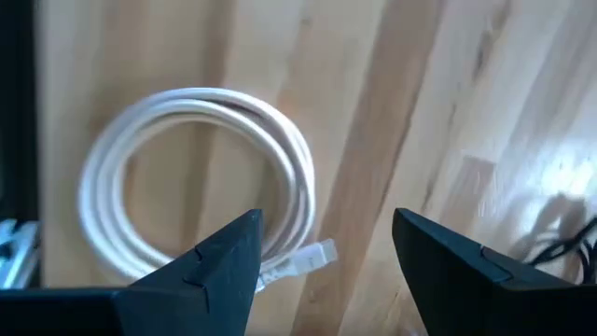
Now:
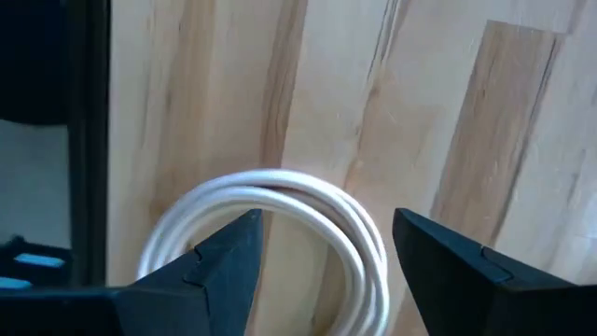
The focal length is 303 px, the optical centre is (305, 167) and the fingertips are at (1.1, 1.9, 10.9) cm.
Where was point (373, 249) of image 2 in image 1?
[303, 162]
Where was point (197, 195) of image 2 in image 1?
[141, 108]
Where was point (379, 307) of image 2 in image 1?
[306, 213]
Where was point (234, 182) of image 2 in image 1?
[180, 95]
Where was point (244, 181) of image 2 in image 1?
[191, 95]
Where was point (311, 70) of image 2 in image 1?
out of view
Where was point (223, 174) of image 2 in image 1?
[165, 89]
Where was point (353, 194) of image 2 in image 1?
[287, 114]
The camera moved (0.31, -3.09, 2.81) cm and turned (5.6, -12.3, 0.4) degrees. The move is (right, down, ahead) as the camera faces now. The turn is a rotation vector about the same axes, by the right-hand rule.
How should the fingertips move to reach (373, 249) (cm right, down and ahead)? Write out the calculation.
In image 1: (303, 162)
Lens distortion: small
Without the rotation = (303, 162) rotated by (-5.6, 12.3, -0.4) degrees = (369, 192)
Disparity in y = 192 - 249 = -57 px
Pixels from centre = 192 - 167 = 25 px
Depth = (focal length * move down - pixels from centre * move ahead) / disparity = (303 * (-3.09) - 25 * 2.81) / (-57) = (-936.27 - 70.25) / (-57) = -1006.52 / (-57) = 17.7 cm
Right of the camera = (x - centre x) * depth / focal length = (373 - 305) * 17.7 / 303 = 4.0 cm
Down from the camera = (y - centre y) * depth / focal length = (249 - 167) * 17.7 / 303 = 4.8 cm
Offset = (right, down, depth) - fingertips = (4.0, 4.8, 17.7) - (1.1, 1.9, 10.9) = (2.9, 2.9, 6.8) cm
If I closed now, would that point be between the fingertips? no
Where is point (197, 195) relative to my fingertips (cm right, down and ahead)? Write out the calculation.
In image 1: (141, 108)
Lens distortion: small
Without the rotation = (141, 108) rotated by (-5.6, 12.3, -0.4) degrees = (219, 143)
Disparity in y = 143 - 195 = -52 px
Pixels from centre = 143 - 167 = -24 px
Depth = (focal length * move down - pixels from centre * move ahead) / disparity = (303 * (-3.09) - (-24) * 2.81) / (-52) = (-936.27 - (-67.44)) / (-52) = -868.83 / (-52) = 16.7 cm
Right of the camera = (x - centre x) * depth / focal length = (197 - 305) * 16.7 / 303 = -6.0 cm
Down from the camera = (y - centre y) * depth / focal length = (195 - 167) * 16.7 / 303 = 1.5 cm
Offset = (right, down, depth) - fingertips = (-6.0, 1.5, 16.7) - (1.1, 1.9, 10.9) = (-7.1, -0.4, 5.8) cm
If I closed now, would that point be between the fingertips? no
